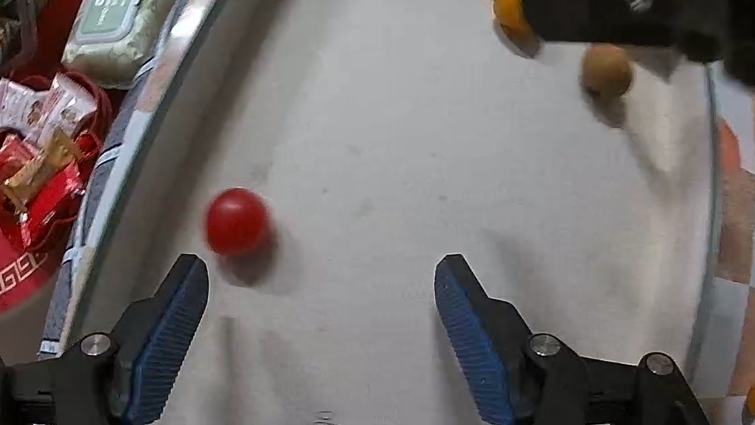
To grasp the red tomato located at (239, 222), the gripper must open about 2 centimeters.
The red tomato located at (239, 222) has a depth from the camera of 13 centimeters.
